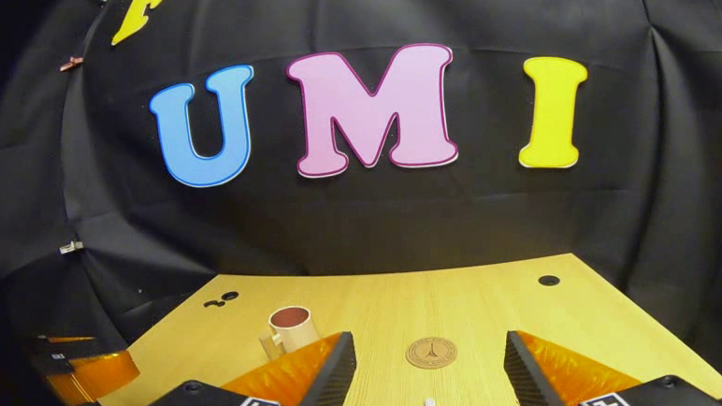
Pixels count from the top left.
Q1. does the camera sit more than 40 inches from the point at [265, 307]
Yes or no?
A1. no

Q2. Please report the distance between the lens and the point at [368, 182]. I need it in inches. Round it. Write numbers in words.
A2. twenty-seven inches

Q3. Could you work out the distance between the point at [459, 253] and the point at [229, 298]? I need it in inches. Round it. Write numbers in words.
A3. twenty-five inches

